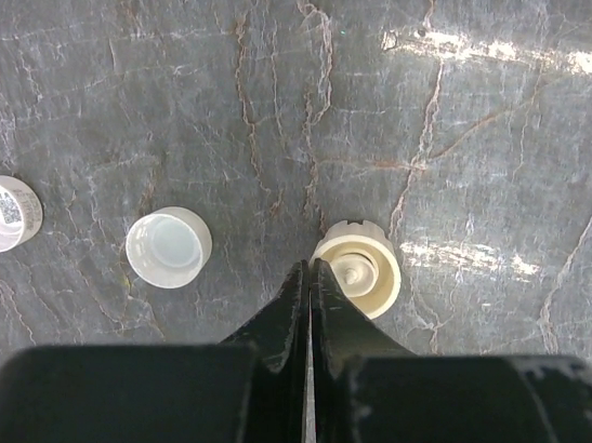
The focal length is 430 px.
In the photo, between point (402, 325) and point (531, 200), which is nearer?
point (531, 200)

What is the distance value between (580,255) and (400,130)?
0.286ft

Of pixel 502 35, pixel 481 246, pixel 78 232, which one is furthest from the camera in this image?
pixel 78 232

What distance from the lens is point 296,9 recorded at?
0.149 m

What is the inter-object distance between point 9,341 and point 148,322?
73mm

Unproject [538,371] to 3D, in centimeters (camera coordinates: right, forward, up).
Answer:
(2.2, 3.7, -1.4)

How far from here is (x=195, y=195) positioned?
174mm

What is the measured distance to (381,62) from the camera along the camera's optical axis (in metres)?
0.150

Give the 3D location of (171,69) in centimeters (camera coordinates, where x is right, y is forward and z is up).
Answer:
(-4.7, 16.1, 5.7)

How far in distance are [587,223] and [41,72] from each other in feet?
0.718

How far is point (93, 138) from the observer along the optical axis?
17.3 cm

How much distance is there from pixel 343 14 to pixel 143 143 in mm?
91

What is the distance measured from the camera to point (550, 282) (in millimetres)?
165

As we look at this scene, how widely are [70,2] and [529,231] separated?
0.194 meters

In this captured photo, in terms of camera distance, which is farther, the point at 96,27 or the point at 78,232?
the point at 78,232

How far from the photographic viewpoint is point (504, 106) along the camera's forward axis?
0.149 meters

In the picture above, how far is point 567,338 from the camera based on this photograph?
17.1cm

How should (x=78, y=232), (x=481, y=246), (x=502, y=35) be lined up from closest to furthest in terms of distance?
(x=502, y=35), (x=481, y=246), (x=78, y=232)

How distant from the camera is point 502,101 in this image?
148 millimetres

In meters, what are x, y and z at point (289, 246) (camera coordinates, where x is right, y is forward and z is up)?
(-0.003, 0.175, -0.010)

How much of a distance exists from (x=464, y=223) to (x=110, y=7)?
0.156 metres

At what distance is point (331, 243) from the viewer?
0.156 meters
